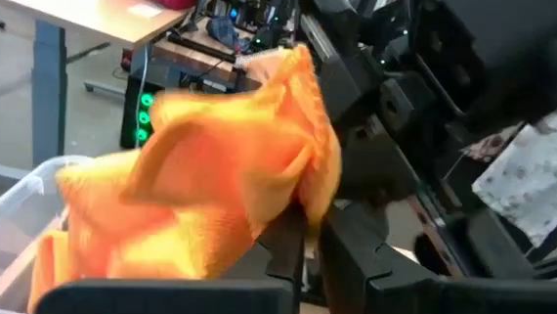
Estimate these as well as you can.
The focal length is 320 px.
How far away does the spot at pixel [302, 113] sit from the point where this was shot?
3.8 in

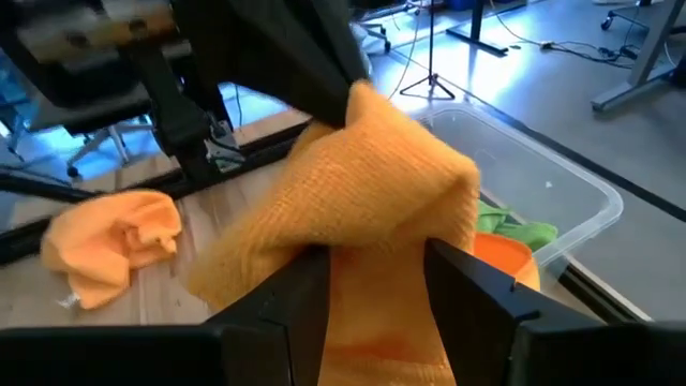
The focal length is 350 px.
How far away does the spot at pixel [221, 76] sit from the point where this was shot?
5.7 in

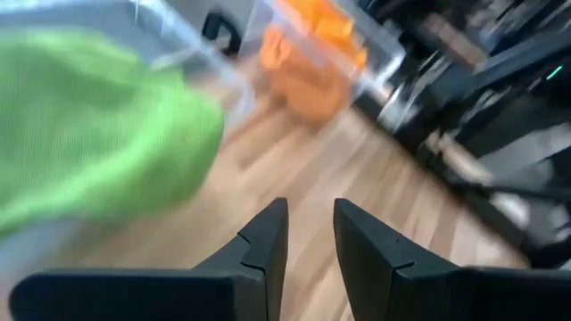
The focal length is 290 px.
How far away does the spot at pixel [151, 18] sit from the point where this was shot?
12.0 in

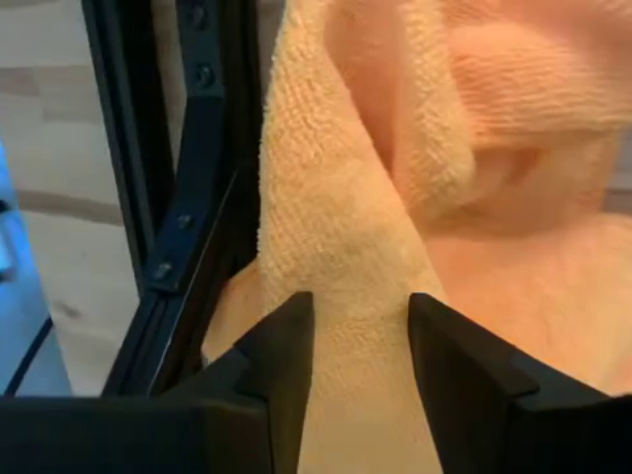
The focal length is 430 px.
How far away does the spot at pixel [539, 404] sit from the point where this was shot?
2.1 in

